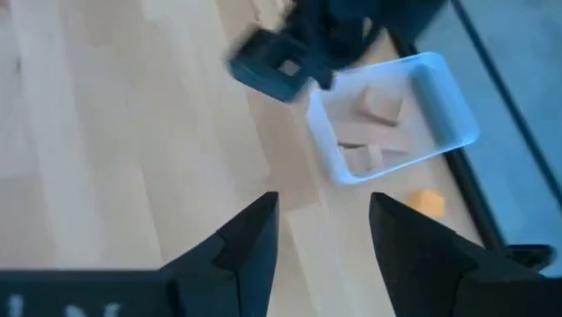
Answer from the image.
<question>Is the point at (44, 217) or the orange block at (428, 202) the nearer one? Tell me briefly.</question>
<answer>The nearer one is the point at (44, 217).</answer>
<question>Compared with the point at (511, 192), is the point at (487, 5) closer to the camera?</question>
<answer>No.</answer>
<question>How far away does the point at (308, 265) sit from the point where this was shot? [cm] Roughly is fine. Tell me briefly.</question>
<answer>It's roughly 36 cm from the lens.</answer>
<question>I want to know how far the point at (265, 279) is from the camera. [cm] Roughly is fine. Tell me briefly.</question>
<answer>The depth is 9 cm.</answer>
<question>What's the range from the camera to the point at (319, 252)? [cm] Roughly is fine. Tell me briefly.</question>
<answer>Depth: 37 cm.</answer>
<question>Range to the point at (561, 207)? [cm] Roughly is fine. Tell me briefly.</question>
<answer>That's 153 cm.</answer>
